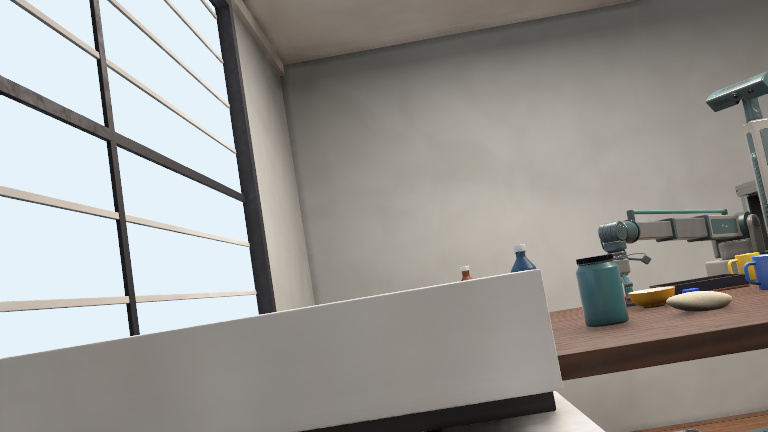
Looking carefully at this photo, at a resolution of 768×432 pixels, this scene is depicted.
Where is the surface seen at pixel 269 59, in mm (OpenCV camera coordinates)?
(-700, -957, 4061)

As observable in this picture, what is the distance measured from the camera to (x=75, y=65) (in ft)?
4.640

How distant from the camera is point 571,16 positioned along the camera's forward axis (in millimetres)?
4364

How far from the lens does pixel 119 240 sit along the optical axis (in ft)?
4.841

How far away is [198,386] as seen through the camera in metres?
0.615

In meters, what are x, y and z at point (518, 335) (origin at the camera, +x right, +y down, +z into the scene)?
(0.122, 0.108, 0.602)

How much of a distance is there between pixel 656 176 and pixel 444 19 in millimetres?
1673

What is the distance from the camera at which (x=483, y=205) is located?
427.4cm

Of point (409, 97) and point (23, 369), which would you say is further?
point (409, 97)

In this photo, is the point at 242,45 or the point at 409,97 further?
the point at 409,97

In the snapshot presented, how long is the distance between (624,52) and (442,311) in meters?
4.169

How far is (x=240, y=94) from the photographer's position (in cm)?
267.8

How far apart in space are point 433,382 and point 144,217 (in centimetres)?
122.7

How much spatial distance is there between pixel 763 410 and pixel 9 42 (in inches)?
173.10

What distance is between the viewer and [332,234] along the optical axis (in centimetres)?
431.3

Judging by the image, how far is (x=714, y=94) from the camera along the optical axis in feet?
8.985

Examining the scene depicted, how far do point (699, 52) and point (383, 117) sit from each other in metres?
2.084

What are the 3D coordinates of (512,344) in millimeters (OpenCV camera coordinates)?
(116, 116, 601)

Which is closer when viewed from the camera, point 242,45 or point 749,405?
point 242,45

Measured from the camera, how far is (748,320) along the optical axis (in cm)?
136.5

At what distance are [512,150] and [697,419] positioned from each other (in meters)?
2.006

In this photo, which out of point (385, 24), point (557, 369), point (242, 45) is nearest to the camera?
point (557, 369)

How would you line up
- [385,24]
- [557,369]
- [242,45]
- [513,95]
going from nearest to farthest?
[557,369], [242,45], [385,24], [513,95]
